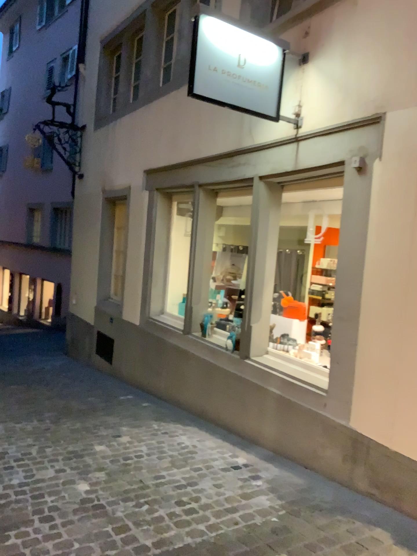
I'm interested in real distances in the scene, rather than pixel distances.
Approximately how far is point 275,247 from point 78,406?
2.69 m

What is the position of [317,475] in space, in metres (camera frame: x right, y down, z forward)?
(0.78, 1.46, 3.31)

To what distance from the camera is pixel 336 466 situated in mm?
3215

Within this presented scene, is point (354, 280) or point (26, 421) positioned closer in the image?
point (354, 280)

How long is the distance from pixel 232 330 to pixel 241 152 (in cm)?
170

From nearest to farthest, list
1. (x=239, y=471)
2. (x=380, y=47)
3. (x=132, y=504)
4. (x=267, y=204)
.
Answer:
(x=132, y=504)
(x=380, y=47)
(x=239, y=471)
(x=267, y=204)

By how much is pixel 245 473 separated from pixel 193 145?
328cm

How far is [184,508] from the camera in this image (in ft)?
9.09

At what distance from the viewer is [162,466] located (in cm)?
339

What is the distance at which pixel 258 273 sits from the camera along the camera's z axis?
13.9ft

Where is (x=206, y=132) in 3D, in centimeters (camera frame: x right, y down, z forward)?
(-1, -145, 483)

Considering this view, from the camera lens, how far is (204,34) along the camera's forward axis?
10.4ft

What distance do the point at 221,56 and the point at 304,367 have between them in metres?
2.50

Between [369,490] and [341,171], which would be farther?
[341,171]

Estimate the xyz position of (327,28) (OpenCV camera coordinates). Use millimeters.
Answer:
(896, -1815, 3449)

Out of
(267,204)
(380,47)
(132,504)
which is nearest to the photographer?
(132,504)

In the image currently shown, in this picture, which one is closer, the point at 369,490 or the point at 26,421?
the point at 369,490

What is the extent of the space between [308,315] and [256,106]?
232cm

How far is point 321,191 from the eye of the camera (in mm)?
3797

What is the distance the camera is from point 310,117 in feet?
11.7

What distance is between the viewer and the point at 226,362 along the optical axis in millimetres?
4484

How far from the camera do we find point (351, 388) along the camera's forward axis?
3158 mm

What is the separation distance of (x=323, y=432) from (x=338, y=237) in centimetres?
142
